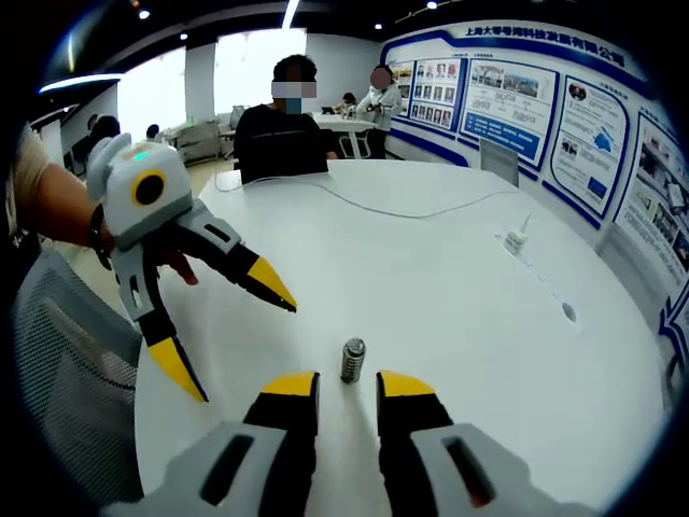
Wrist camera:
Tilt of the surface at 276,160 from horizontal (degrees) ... 83
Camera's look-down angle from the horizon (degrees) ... 39
